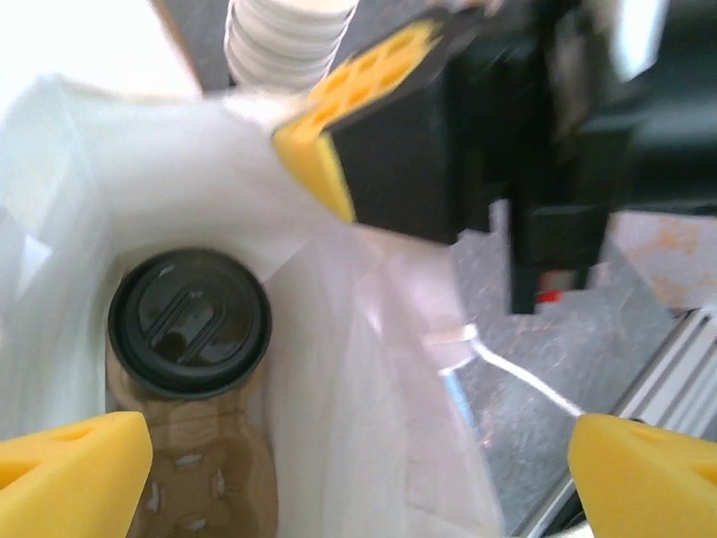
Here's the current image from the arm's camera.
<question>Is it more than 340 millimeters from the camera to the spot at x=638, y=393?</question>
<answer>Yes</answer>
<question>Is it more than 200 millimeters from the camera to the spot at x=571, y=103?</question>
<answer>No</answer>
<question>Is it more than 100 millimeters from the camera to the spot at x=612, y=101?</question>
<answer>No</answer>
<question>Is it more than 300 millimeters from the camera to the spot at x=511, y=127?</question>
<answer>No</answer>
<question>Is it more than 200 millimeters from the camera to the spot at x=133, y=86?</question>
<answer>Yes</answer>
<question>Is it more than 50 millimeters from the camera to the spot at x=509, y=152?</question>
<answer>Yes</answer>
